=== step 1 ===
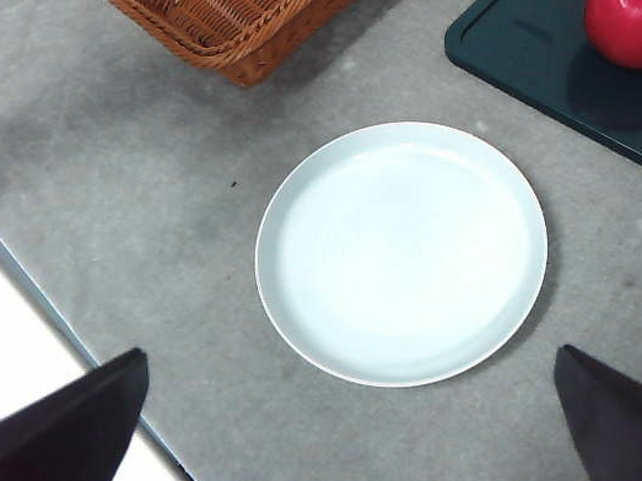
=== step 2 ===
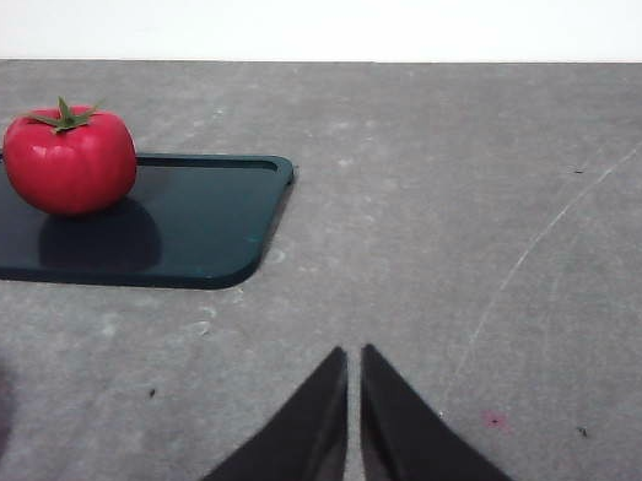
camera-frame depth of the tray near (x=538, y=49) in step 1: 406 millimetres
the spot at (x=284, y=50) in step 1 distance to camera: 453 millimetres
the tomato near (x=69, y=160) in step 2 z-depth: 361 millimetres
